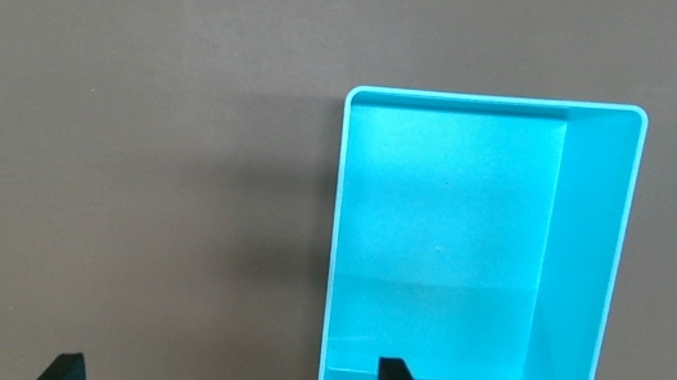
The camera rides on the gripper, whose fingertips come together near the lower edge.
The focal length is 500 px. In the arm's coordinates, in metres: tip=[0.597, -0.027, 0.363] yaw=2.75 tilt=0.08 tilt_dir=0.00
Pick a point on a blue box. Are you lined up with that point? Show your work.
Blue box: at (481, 209)
Spot straight below the gripper: (280, 196)
Error right in the picture ≈ 0.205 m
Error up in the picture ≈ -0.014 m
Picture right, in the arm's axes = (cos(yaw), sin(yaw)) = (cos(2.75), sin(2.75)) = (-0.924, 0.382)
Picture up, in the arm's axes = (-sin(yaw), cos(yaw)) = (-0.382, -0.924)
Move = error right × picture right + error up × picture up = 0.205 × (-0.924, 0.382) + (-0.014) × (-0.382, -0.924) = (-0.184, 0.091) m
Target = tip + move = (0.597, -0.027) + (-0.184, 0.091) = (0.413, 0.064) m
Length of the move = √((-0.184)² + 0.091²) = 0.205 m
Lined up (within 0.02 m)? 0.205 ≥ 0.02, so no
